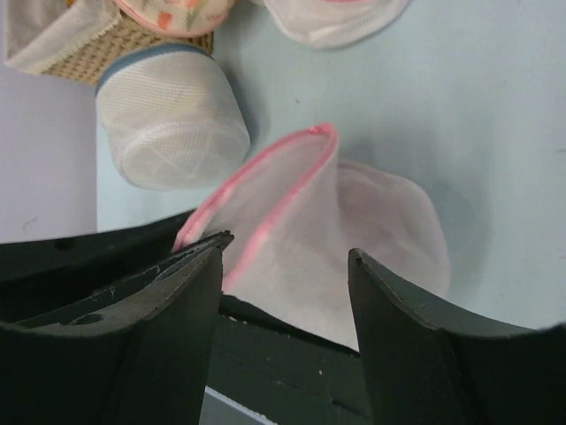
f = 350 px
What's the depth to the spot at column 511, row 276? 28.1 centimeters.
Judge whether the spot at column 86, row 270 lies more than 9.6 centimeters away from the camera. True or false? True.
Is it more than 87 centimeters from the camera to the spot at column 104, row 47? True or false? False.
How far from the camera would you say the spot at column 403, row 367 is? 7.7 centimeters.
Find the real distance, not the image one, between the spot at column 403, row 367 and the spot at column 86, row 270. 16.5 centimeters.
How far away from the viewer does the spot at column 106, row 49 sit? 50.0 centimeters.
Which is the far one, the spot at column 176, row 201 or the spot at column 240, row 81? The spot at column 176, row 201.
